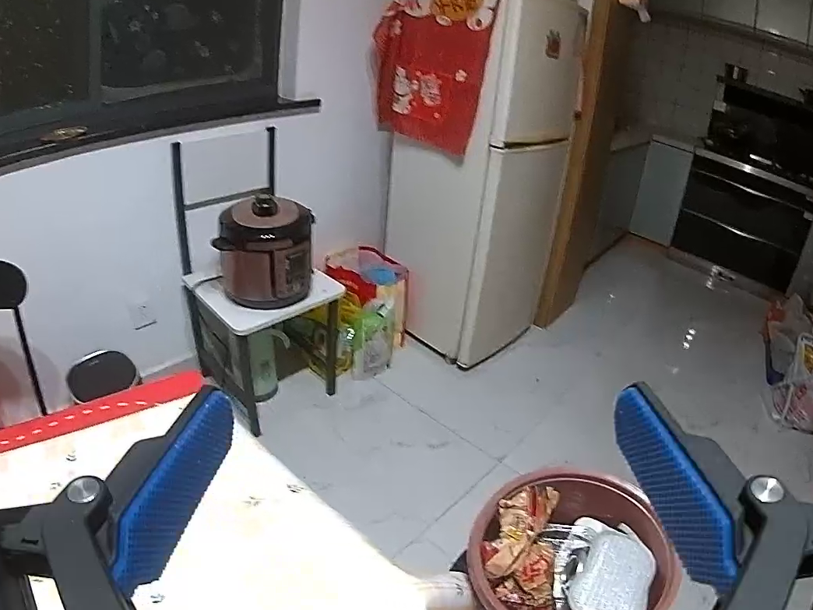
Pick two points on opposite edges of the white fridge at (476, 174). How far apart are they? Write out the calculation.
Actual size: about 64.6 cm
Endpoints: (391, 159), (561, 189)
Apparent size = sqrt((561 - 391)^2 + (189 - 159)^2) = 173 px
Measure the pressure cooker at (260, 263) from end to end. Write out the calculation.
Actual size: about 31.7 cm
Endpoints: (259, 308), (264, 193)
Apparent size = sqrt((264 - 259)^2 + (308 - 193)^2) = 115 px
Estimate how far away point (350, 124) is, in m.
1.722
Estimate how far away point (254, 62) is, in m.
1.495
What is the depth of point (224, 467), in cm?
46.4
